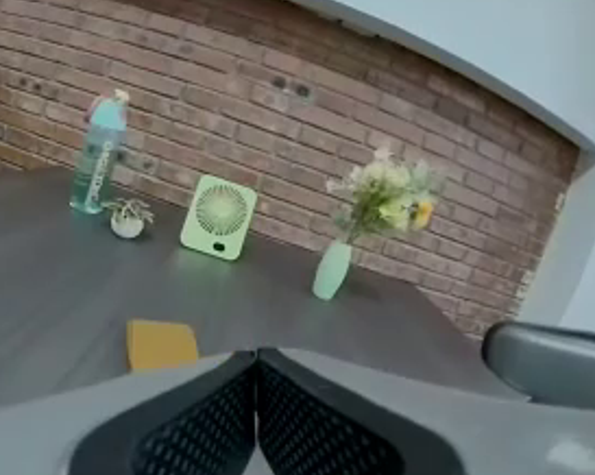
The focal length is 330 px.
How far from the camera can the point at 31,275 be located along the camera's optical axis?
0.37m

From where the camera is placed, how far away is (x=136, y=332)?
1.133 feet

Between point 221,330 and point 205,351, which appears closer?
point 205,351

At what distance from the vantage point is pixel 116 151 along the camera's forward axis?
63.1 centimetres

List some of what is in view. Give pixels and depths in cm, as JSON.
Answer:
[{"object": "calculator", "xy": [160, 345], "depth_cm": 34.4}]

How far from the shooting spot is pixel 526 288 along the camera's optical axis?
46.46 inches

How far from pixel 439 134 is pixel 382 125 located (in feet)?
0.64

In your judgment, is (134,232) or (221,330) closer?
(221,330)

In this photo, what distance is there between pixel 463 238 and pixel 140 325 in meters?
1.04

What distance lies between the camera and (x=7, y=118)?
2.597 feet

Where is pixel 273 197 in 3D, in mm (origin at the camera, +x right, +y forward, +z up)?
(-71, 968, 119)

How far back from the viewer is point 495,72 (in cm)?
81.0

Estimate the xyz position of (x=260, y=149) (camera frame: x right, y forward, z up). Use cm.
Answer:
(-10.6, 92.5, 25.7)

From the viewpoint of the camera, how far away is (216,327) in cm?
46.6

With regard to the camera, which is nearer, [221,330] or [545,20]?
[221,330]

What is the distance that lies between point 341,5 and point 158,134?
63.0 cm

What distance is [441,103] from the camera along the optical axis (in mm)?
946

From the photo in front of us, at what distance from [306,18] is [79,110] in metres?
0.75
